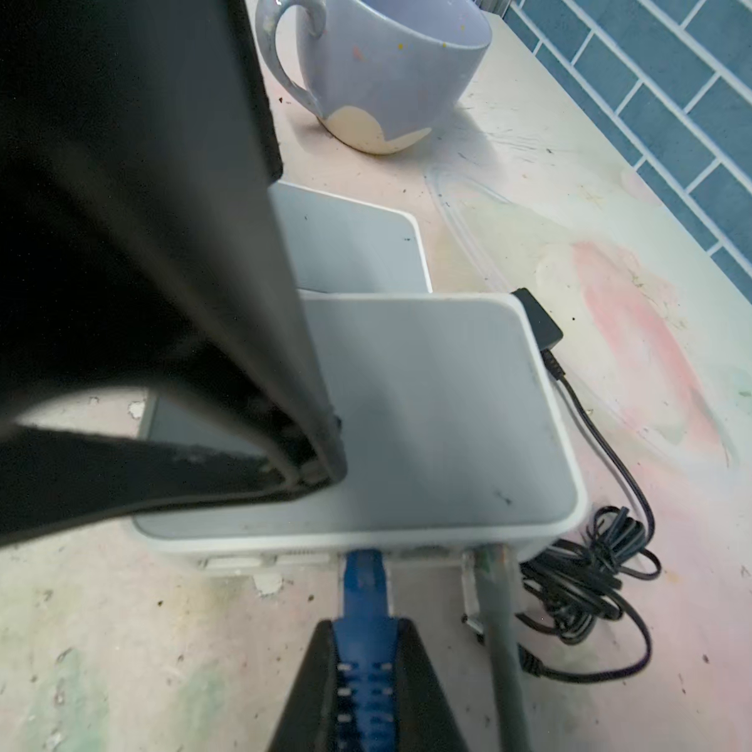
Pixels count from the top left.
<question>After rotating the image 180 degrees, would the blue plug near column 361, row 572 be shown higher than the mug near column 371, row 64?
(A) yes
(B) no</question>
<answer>A</answer>
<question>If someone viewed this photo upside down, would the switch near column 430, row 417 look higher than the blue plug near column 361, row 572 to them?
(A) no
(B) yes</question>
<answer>A</answer>
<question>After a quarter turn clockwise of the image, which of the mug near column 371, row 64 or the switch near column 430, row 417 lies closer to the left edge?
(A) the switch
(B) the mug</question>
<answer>A</answer>
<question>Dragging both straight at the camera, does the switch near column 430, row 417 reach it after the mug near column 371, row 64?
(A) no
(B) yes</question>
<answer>A</answer>
